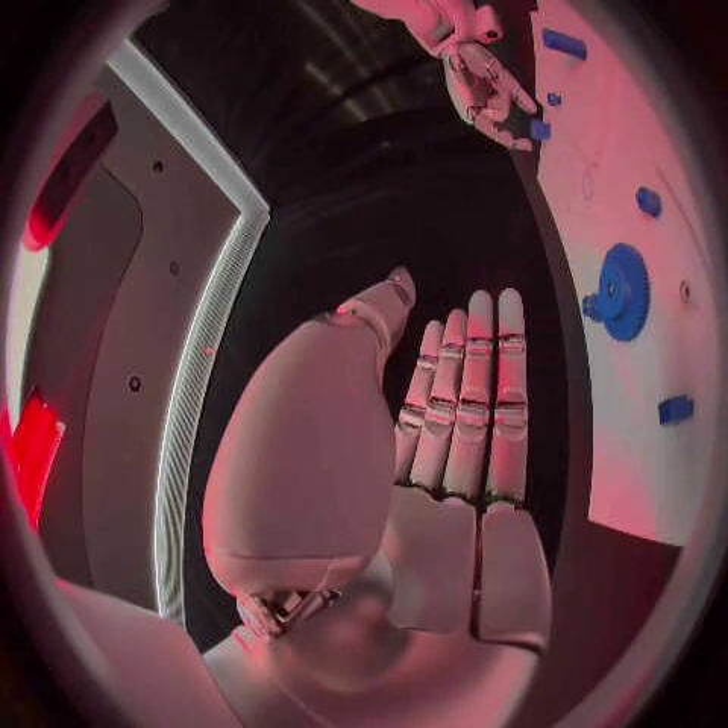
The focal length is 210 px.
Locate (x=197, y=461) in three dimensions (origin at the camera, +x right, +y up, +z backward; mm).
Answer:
(-968, -445, -890)

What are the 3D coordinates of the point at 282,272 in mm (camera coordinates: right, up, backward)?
(-467, 405, -1039)

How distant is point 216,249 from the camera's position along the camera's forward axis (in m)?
1.172

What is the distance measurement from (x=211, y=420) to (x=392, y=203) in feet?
4.217

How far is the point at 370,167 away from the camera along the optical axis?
1041 mm

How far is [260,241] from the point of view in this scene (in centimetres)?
137.2

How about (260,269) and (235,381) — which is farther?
(260,269)

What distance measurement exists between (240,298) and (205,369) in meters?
0.437

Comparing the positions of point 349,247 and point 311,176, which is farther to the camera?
point 311,176

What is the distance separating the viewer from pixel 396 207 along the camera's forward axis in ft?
2.704

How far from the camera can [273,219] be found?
1.405m

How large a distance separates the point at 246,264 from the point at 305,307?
34.34 inches

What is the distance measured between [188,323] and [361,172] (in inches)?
52.58

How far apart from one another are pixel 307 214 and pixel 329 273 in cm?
58.0

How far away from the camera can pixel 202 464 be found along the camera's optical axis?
0.862 meters

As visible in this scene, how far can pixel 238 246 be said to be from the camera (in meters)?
1.286

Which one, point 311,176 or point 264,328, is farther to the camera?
point 311,176

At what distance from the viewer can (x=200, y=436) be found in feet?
3.083

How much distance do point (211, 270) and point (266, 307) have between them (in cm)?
64.9

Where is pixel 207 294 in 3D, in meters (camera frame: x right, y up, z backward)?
(-1.084, 0.374, -1.115)

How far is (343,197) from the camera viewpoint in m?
1.034
